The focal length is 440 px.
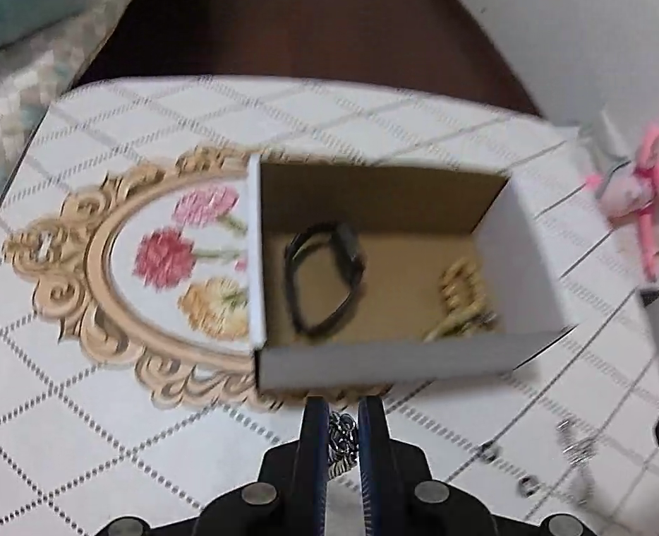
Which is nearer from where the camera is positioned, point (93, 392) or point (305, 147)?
point (93, 392)

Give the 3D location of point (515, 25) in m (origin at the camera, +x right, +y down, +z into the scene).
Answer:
(0.624, -0.840, 1.212)

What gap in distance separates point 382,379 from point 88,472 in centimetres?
18.4

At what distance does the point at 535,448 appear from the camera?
249 millimetres

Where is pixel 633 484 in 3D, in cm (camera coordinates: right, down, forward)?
(23.3, 16.2, 24.0)

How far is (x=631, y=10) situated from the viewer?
27.84 inches

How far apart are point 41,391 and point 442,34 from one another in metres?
1.743

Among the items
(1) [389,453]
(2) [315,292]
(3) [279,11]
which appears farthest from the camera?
(3) [279,11]

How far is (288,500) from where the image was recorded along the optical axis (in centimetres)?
7.8

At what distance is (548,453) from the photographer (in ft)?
0.815

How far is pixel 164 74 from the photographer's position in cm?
108.8

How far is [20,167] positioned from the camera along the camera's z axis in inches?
11.91

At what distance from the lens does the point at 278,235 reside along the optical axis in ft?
0.988

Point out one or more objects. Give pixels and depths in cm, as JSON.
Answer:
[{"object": "black wristband", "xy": [324, 277], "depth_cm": 29.1}, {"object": "open white cardboard box", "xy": [394, 365], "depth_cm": 22.8}]

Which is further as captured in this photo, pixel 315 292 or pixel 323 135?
pixel 323 135

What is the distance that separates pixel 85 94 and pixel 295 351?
35.5 cm

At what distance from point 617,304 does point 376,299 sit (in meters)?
0.231

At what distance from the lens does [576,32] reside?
927 millimetres
